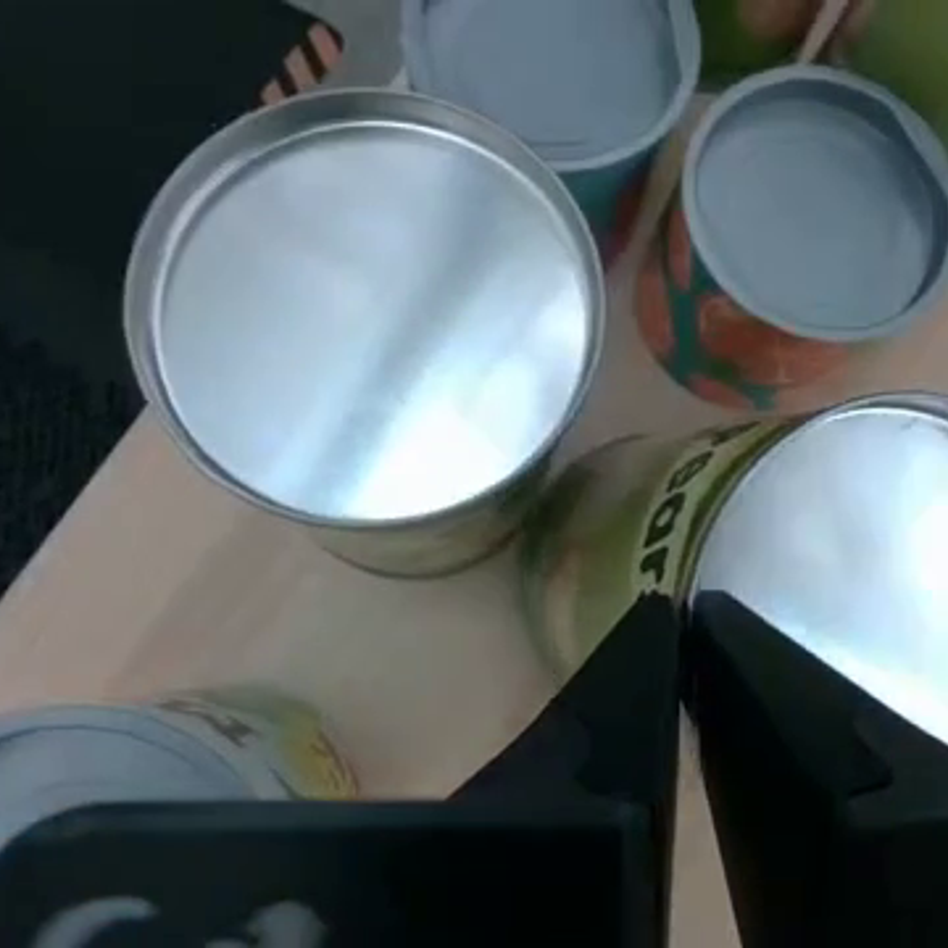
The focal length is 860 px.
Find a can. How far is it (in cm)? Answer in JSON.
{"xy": [809, 240], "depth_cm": 18.0}
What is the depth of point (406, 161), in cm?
12.3
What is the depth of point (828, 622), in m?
0.121
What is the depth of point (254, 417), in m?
0.115
